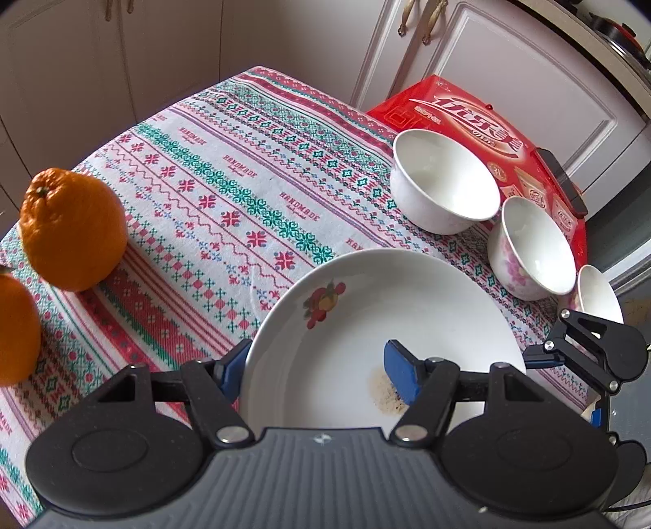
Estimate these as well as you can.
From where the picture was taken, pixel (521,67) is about 46 cm away.
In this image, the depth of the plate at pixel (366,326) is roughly 17 cm.
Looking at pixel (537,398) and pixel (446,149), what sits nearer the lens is pixel (537,398).
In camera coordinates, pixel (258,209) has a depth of 25 cm.
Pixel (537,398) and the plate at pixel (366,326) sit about 11 cm from each other.
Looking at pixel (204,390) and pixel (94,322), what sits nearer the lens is pixel (204,390).
